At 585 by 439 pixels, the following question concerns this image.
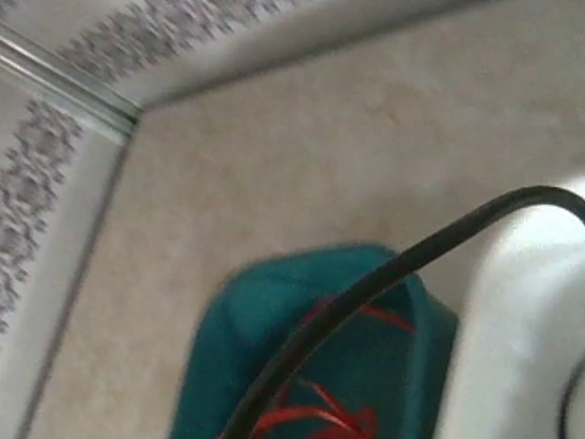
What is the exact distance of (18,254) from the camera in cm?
72.4

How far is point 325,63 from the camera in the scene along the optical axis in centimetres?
54.6

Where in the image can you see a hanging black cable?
(346, 310)

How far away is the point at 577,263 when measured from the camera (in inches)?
11.45

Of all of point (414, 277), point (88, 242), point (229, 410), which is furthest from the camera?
point (88, 242)

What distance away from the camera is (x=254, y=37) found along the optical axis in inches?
23.57

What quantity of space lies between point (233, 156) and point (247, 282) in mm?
211

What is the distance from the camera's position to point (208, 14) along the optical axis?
586mm

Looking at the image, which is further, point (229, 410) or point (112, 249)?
point (112, 249)

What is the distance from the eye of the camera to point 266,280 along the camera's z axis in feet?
1.297

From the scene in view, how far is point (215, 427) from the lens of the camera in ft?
1.306

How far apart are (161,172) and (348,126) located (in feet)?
0.800

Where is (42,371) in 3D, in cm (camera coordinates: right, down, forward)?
(-28.1, 17.0, 73.6)

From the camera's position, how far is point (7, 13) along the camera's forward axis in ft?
2.179

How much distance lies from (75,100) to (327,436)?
523 millimetres

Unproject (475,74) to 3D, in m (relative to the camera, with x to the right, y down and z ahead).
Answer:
(0.107, -0.085, 0.430)

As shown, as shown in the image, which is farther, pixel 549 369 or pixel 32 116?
pixel 32 116

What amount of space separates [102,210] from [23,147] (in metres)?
0.116
